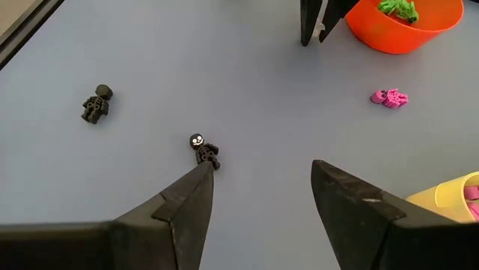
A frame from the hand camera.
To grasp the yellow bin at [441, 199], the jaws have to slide right.
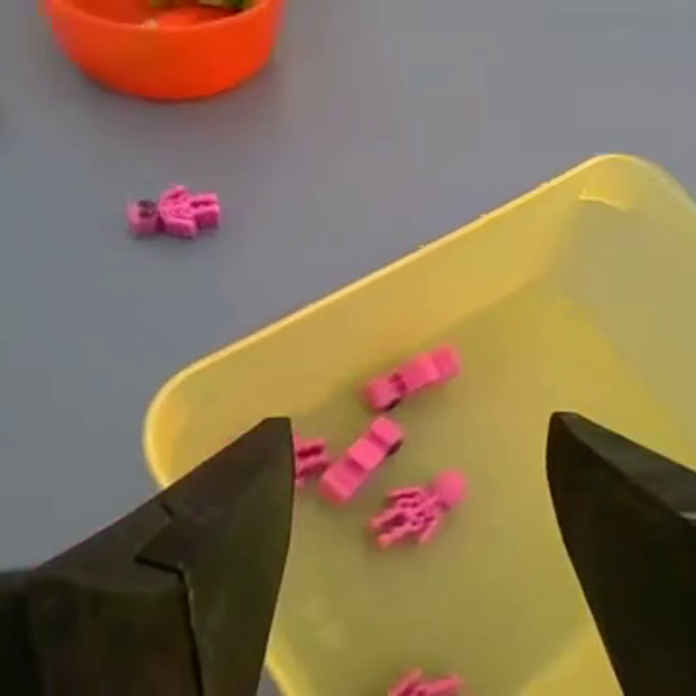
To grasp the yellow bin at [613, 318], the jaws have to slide right.
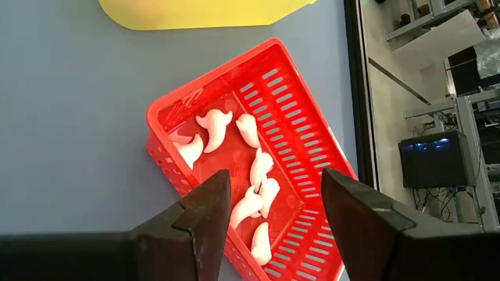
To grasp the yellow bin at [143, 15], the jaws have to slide left.
